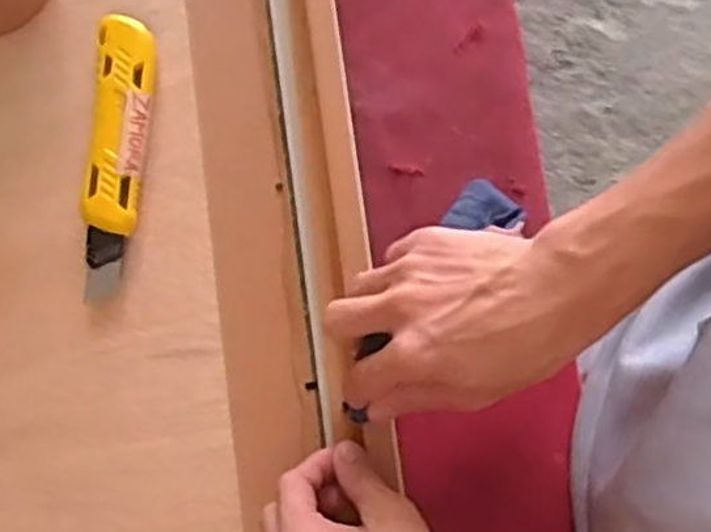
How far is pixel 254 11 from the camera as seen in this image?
514 mm

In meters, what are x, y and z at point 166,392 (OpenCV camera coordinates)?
(-0.105, 0.070, 0.468)

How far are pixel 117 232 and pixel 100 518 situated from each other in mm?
157

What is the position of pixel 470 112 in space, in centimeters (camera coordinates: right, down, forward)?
(7.3, -9.7, 52.8)

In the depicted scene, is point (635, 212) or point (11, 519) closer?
point (635, 212)

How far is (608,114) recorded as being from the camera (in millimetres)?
1367

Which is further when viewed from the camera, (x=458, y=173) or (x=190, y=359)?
(x=458, y=173)

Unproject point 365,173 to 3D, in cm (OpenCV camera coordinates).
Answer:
(0.6, -5.7, 51.6)

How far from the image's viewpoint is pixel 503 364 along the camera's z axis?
0.375 m

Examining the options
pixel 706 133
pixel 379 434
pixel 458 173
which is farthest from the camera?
pixel 458 173

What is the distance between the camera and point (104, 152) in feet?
1.560

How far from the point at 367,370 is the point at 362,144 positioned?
6.95 inches

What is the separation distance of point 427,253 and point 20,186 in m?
0.251

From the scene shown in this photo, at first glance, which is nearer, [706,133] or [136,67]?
[706,133]

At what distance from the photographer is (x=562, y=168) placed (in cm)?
135.0

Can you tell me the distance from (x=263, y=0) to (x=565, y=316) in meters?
0.276

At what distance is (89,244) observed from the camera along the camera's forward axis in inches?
18.57

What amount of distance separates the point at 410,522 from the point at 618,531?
0.306ft

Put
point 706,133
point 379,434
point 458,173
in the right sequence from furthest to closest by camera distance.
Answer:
point 458,173
point 379,434
point 706,133

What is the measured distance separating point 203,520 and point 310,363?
0.338 ft

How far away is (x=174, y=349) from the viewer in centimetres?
47.2

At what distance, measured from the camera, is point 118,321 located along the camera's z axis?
1.558 ft

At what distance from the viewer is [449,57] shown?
53.4cm
